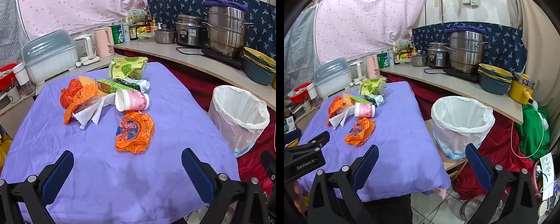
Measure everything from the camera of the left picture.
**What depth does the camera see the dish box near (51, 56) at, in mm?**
Around 650 mm.

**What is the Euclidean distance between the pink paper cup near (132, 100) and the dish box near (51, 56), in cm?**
Around 69.0 cm.

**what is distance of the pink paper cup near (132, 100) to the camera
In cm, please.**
Around 35.0 cm.

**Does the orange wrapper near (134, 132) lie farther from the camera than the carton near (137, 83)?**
No.

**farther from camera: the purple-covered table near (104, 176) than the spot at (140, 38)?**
No.

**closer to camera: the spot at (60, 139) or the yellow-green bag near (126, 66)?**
The spot at (60, 139).

